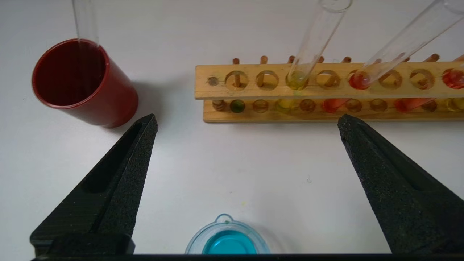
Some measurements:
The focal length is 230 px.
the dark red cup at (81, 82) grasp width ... 7.8 centimeters
